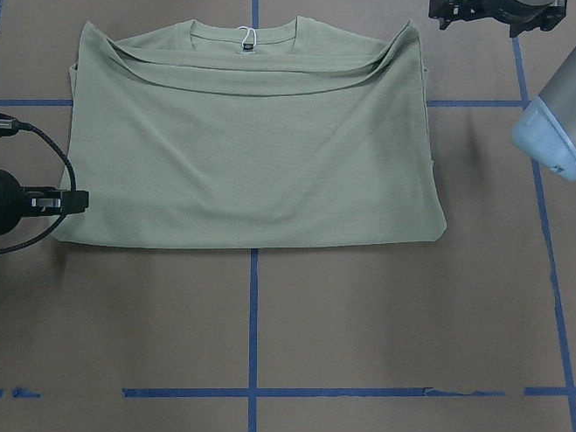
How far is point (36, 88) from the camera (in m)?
0.900
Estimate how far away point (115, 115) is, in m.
0.867
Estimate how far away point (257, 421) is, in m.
0.745
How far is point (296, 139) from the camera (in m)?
0.857
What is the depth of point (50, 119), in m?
0.889
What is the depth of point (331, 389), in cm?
76.1
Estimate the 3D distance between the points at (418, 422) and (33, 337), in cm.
49.2
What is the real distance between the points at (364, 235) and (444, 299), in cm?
13.1
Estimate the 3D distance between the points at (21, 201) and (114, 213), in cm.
16.5
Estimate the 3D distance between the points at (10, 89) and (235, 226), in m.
0.399
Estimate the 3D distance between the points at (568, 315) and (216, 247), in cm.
46.8
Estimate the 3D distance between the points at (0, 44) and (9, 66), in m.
0.041
